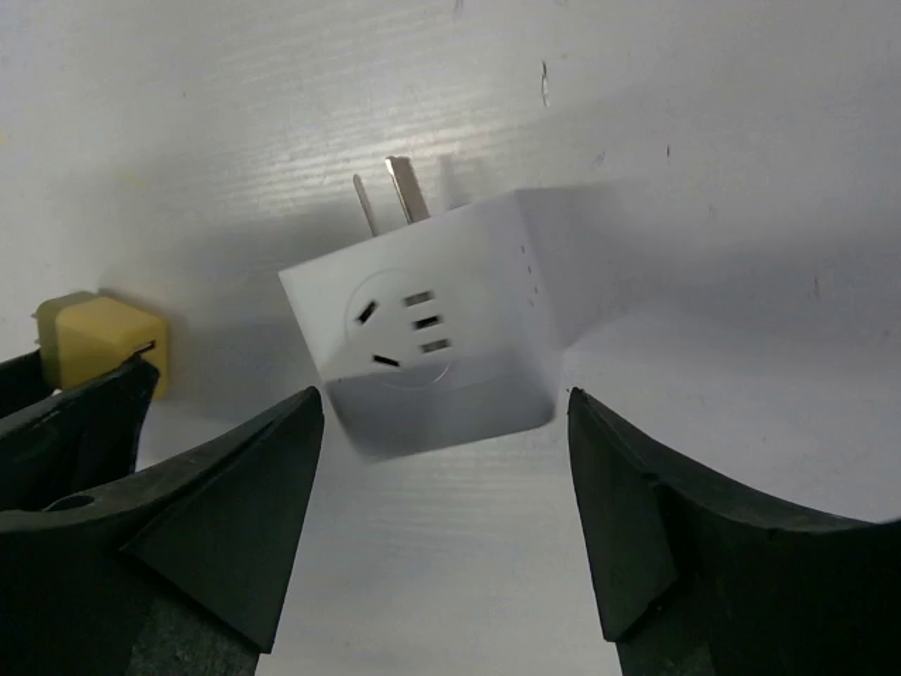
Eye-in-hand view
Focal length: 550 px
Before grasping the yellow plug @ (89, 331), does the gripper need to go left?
yep
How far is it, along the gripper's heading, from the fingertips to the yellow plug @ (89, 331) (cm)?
6.1
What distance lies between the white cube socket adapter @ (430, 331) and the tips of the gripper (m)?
0.024
